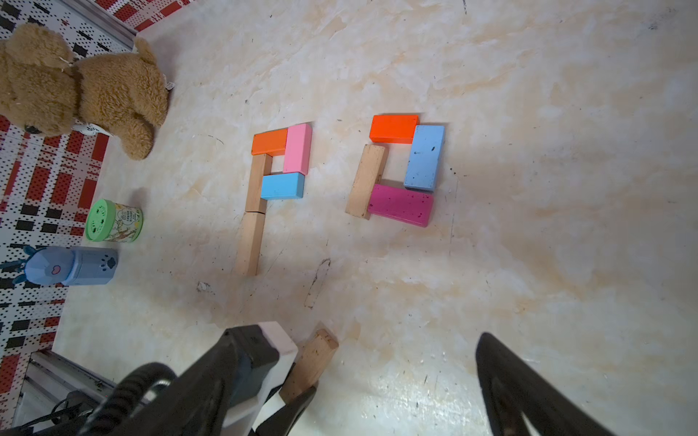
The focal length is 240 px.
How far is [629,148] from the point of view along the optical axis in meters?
0.190

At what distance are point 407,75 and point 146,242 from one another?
0.490m

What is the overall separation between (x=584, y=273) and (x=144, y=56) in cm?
69.6

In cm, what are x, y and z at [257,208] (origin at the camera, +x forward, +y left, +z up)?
(32.0, 12.2, 0.8)

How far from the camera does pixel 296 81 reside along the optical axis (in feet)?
1.164

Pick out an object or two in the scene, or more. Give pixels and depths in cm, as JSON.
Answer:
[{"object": "blue bottle-shaped toy", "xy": [72, 265], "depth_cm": 40.6}]

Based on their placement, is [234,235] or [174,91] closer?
[234,235]

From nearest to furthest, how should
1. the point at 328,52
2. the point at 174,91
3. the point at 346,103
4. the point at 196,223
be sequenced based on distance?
the point at 346,103 < the point at 328,52 < the point at 196,223 < the point at 174,91

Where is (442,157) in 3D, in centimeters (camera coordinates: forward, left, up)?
(24.9, -9.4, 5.3)

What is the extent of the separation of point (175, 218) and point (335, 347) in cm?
34.3

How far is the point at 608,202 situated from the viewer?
0.189 metres

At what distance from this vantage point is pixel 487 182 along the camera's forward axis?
0.227 metres

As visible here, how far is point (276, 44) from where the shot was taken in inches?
15.37

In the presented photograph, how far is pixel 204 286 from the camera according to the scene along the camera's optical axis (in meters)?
0.350

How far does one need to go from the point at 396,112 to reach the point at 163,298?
428 mm

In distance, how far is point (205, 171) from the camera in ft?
1.316

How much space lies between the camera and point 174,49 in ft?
1.733

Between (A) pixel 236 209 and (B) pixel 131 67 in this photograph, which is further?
(B) pixel 131 67
